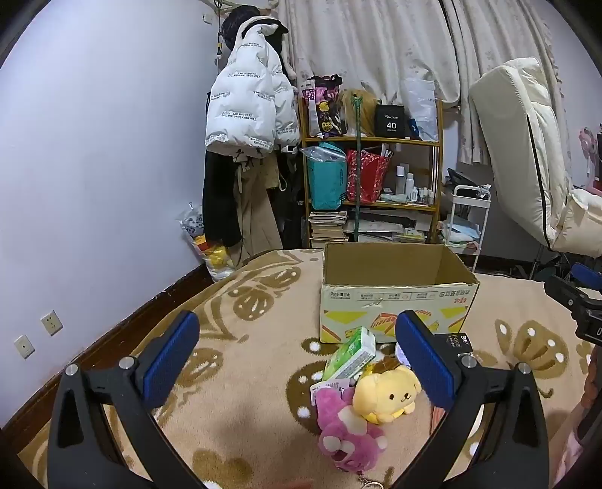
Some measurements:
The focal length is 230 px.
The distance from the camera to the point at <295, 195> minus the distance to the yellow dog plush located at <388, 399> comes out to 1099 mm.
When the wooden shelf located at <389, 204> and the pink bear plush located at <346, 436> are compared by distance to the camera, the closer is the pink bear plush.
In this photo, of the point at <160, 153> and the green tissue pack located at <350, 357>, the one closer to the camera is the green tissue pack located at <350, 357>.
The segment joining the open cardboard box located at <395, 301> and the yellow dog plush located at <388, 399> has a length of 133 mm.
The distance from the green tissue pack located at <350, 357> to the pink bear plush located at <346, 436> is 96 mm.
